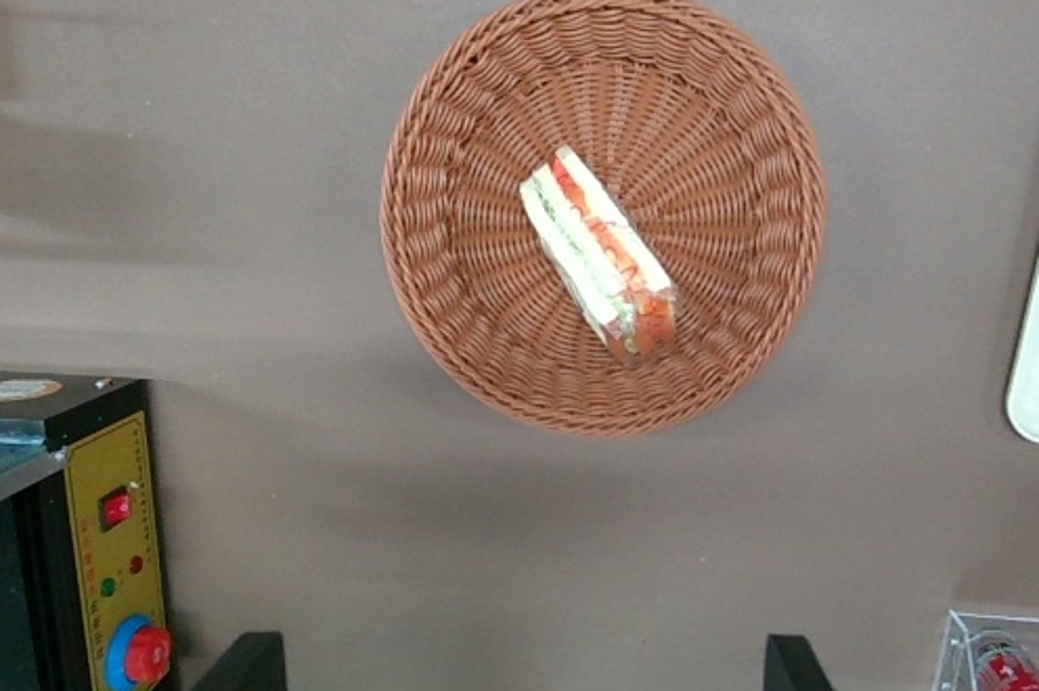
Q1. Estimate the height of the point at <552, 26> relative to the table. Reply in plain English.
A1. The point at <552, 26> is 4.1 cm above the table.

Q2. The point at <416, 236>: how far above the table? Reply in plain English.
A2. Measured up from the table, the point at <416, 236> is at 4.1 cm.

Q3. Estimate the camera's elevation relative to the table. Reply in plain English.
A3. The camera is 59.9 cm above the table.

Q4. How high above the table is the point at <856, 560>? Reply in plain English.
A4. Measured up from the table, the point at <856, 560> is at 0.0 cm.

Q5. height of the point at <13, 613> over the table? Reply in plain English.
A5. Measured up from the table, the point at <13, 613> is at 13.3 cm.

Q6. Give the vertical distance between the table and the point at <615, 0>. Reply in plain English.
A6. Measured up from the table, the point at <615, 0> is at 5.5 cm.

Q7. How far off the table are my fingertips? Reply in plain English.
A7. The fingertips are 45.5 cm off the table.

